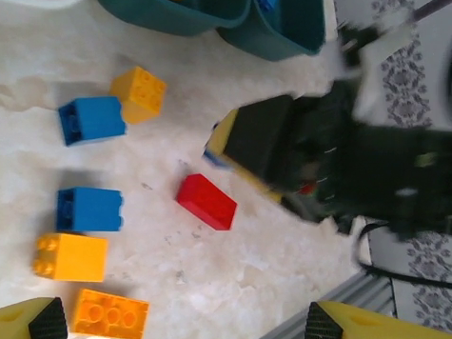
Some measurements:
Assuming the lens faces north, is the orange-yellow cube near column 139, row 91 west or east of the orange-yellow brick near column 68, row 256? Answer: East.
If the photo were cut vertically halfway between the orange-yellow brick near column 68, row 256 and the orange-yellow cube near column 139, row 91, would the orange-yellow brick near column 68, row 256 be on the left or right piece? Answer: Left.
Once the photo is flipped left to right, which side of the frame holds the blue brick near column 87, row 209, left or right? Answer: Right.
